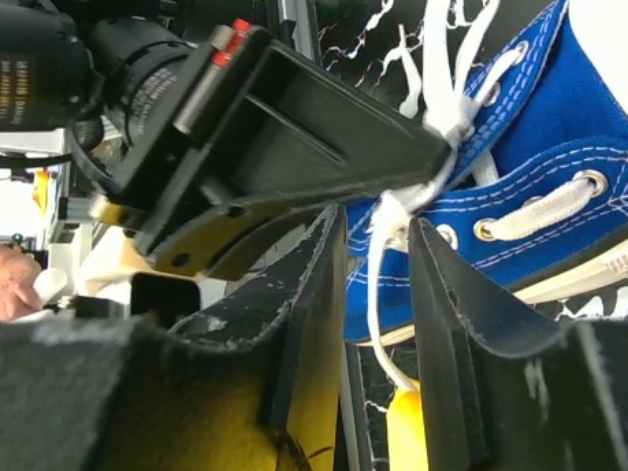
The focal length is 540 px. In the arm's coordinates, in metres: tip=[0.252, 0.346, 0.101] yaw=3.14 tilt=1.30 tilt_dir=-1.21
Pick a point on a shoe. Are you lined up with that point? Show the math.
Shoe: at (627, 129)
Going straight down, the gripper lands at: (473, 234)
Error right in the image: about 0.050 m
Error up in the image: about 0.025 m
Image right, in the arm's axes = (cos(yaw), sin(yaw)) = (cos(3.14), sin(3.14)) = (-1.000, 0.002)
Image up, in the arm's axes = (-sin(yaw), cos(yaw)) = (-0.002, -1.000)
Move = error right * image right + error up * image up = 0.050 * (-1.000, 0.002) + 0.025 * (-0.002, -1.000) = (-0.050, -0.025) m
Target = tip + move = (0.252, 0.346) + (-0.050, -0.025) = (0.202, 0.321) m
Distance to move = sqrt((-0.050)^2 + (-0.025)^2) = 0.056 m
Lined up (within 0.02 m)? 0.056 >= 0.02, so no
